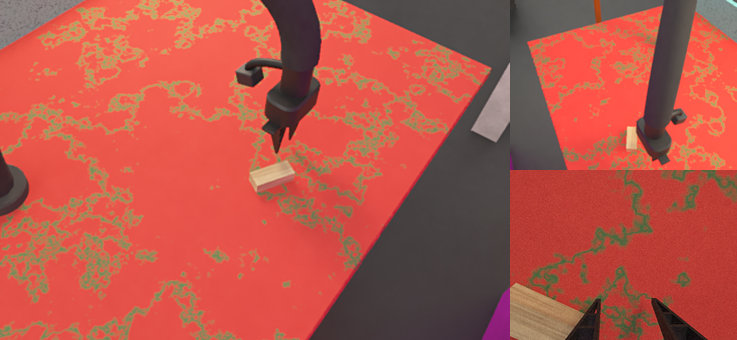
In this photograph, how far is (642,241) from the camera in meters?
0.13

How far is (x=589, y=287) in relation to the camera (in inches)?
5.36

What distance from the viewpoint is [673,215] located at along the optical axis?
0.12 metres

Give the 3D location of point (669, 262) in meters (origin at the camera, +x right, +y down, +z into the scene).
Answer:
(0.034, 0.005, 0.134)

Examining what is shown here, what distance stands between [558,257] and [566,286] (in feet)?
0.08

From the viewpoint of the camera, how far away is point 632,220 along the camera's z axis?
124mm

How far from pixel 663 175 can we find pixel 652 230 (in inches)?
1.42

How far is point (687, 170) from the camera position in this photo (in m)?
0.12

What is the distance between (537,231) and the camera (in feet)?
0.40

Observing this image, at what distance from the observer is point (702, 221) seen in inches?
5.02

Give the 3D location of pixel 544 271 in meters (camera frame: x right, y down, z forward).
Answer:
(-0.060, 0.012, 0.130)

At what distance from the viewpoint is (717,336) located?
156mm

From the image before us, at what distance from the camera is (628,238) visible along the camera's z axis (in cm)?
12.7

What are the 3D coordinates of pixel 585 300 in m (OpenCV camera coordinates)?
(-0.030, 0.037, 0.139)

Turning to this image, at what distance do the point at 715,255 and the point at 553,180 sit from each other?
0.13 meters

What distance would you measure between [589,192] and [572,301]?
0.275 feet
